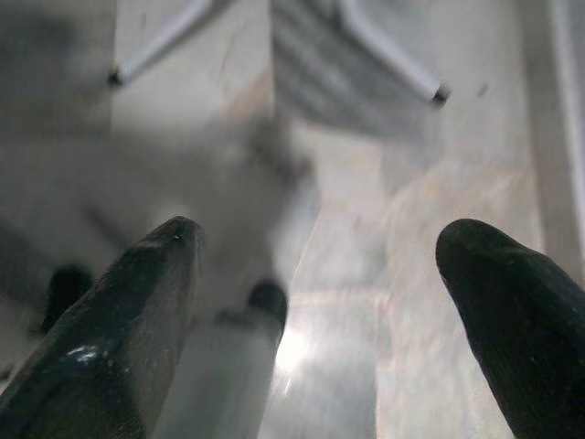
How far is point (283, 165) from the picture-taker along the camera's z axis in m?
0.66

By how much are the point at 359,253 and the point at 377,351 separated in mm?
170

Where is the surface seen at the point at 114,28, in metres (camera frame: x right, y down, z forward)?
(-0.333, -0.348, 0.708)

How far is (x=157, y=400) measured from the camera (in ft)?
0.23

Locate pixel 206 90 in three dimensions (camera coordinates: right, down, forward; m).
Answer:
(-0.151, -0.220, 0.673)

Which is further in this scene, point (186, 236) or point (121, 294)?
point (186, 236)

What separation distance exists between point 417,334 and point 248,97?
51.5cm

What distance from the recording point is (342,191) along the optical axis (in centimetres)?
65.8

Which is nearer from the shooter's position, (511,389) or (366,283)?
(511,389)

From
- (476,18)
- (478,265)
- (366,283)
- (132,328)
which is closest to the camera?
(132,328)

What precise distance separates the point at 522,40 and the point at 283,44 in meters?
0.51

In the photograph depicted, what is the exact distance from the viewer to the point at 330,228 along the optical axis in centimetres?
65.3

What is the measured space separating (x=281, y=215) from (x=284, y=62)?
284 mm

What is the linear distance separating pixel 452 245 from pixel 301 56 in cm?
66.6

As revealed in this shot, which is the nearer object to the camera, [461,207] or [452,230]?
[452,230]

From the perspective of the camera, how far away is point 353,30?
2.130 feet

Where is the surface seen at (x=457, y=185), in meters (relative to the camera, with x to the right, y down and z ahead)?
(0.308, -0.048, 0.677)

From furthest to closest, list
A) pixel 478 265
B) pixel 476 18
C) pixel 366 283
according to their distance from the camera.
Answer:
pixel 476 18
pixel 366 283
pixel 478 265

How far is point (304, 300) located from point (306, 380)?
133mm

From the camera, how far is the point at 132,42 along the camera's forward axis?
0.68 m

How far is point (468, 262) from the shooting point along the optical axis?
0.278 feet

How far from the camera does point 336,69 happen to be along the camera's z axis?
2.261ft

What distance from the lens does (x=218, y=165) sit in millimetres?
660
